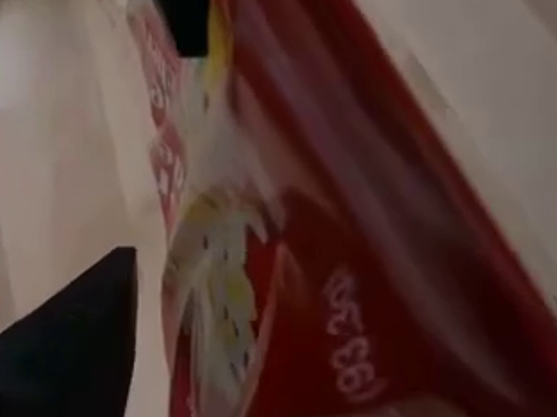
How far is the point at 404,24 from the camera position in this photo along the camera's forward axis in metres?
0.253

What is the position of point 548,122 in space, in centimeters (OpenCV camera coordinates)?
(9.2, -3.0, 21.6)

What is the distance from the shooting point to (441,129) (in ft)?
0.751

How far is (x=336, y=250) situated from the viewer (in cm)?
7.2

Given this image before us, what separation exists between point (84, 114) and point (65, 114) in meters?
0.015

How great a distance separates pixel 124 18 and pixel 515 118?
214 millimetres

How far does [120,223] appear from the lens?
0.263 m

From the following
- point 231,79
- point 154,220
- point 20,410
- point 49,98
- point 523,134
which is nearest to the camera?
point 20,410

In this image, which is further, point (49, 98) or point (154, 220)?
point (49, 98)

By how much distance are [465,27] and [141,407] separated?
0.648 feet

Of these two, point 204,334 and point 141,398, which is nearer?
point 204,334

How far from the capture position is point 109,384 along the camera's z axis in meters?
0.078

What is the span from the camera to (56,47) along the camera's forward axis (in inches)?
13.17

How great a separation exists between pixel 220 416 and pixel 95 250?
0.581 feet

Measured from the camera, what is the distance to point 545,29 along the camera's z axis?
230 millimetres

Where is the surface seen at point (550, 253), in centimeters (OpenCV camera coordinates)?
(8.4, 1.4, 20.0)

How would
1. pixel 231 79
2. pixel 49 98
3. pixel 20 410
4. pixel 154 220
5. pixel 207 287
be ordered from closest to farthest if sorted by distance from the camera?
1. pixel 20 410
2. pixel 231 79
3. pixel 207 287
4. pixel 154 220
5. pixel 49 98

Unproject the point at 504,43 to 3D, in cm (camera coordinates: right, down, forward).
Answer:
(8.4, -6.3, 23.4)

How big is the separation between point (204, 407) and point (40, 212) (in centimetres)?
21.0

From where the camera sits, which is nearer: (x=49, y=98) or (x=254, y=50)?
(x=254, y=50)

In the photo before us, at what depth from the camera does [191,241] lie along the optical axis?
0.100 m

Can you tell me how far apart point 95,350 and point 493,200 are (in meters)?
0.173

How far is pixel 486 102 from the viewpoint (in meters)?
0.227
